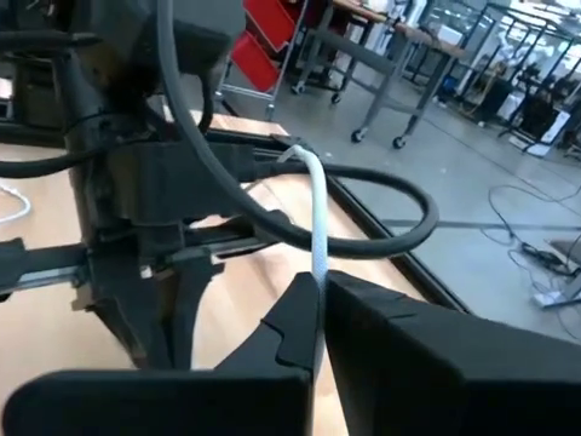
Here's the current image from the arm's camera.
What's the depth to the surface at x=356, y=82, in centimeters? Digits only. 392.4
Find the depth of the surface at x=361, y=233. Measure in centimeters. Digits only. 52.7
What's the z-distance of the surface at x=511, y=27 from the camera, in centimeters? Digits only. 487.3
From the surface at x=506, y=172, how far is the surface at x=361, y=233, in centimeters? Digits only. 429.5
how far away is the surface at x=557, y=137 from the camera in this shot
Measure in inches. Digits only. 198.0
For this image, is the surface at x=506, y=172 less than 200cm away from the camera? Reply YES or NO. NO.
